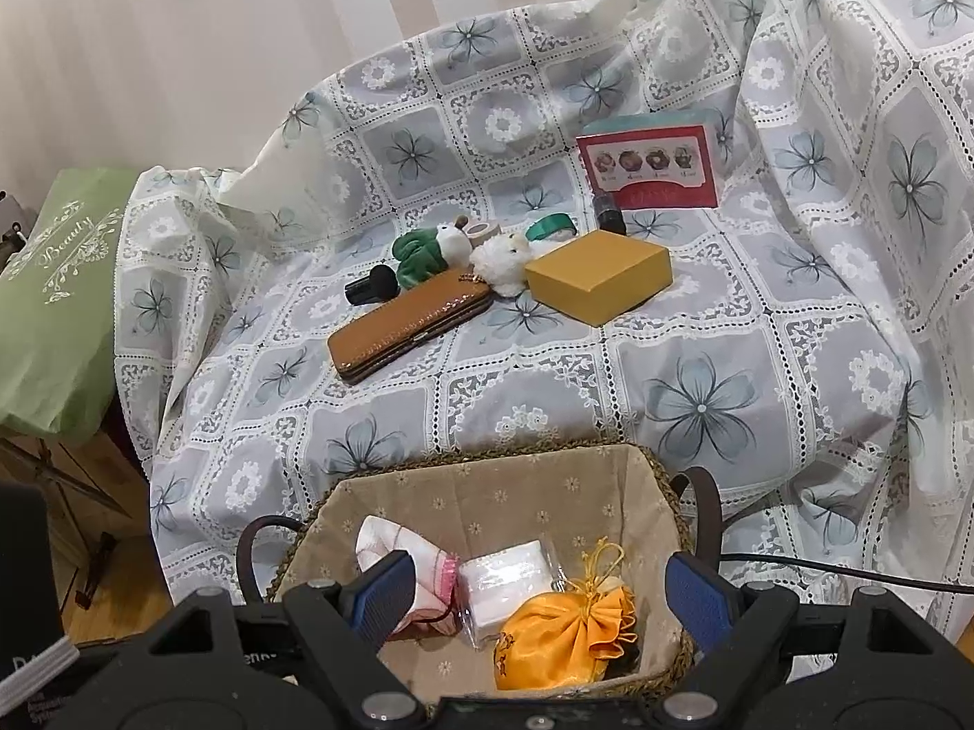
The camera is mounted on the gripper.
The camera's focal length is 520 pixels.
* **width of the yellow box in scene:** 10.2cm
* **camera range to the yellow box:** 36.6cm
